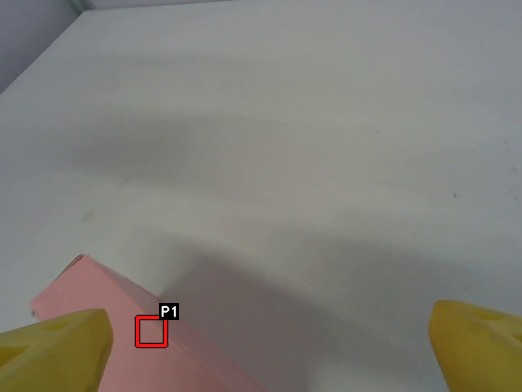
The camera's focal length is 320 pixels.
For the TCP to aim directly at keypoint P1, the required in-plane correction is 60 mm left and 65 mm down.
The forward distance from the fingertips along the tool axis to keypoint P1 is 51 mm.
